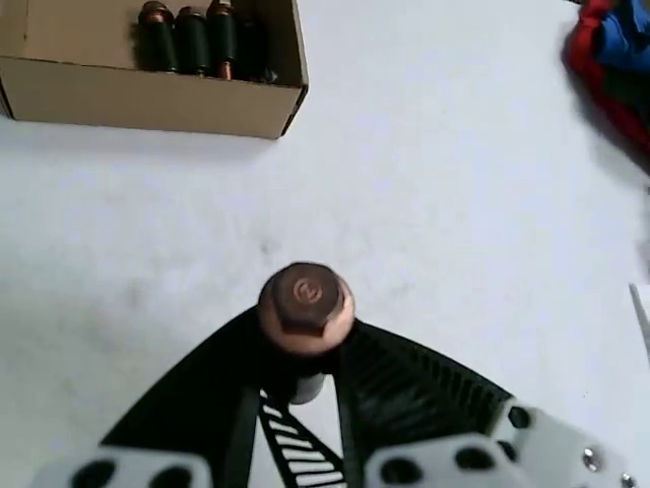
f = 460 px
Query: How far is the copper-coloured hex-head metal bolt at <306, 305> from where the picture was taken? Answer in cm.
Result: 11.1 cm
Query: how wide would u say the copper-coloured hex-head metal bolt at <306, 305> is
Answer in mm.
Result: 23 mm
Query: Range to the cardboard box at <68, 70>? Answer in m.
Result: 0.218 m
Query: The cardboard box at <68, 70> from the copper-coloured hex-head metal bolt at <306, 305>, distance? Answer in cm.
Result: 18.6 cm
